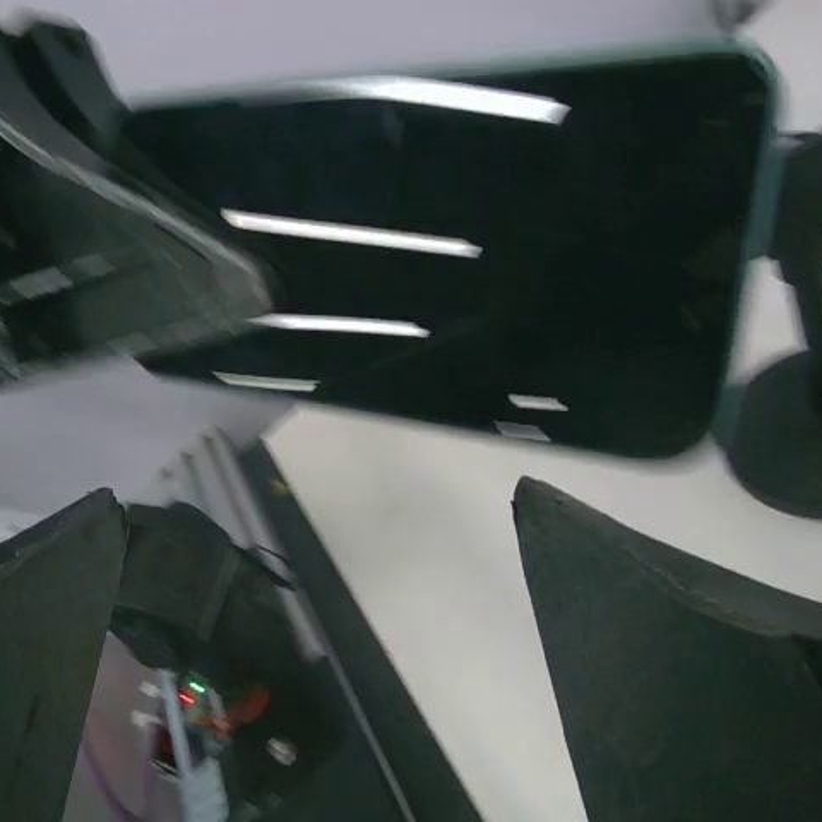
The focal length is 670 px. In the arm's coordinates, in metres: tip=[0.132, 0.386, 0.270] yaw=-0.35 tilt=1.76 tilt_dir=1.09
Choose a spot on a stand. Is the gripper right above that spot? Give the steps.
Stand: pixel (814, 394)
Where the gripper would land: below the picture
Offset right in the picture ≈ 0.156 m
Offset up in the picture ≈ 0.182 m
Picture right, in the arm's axes = (cos(yaw), sin(yaw)) = (cos(-0.35), sin(-0.35)) = (0.939, -0.343)
Picture up, in the arm's axes = (-sin(yaw), cos(yaw)) = (0.343, 0.939)
Move = offset right * picture right + offset up * picture up = 0.156 * (0.939, -0.343) + 0.182 * (0.343, 0.939) = (0.209, 0.117) m
Goal = tip + move = (0.132, 0.386) + (0.209, 0.117) = (0.341, 0.503) m
Length of the move = sqrt(0.209^2 + 0.117^2) = 0.240 m
Lined up (within 0.02 m)? 0.240 >= 0.02, so no
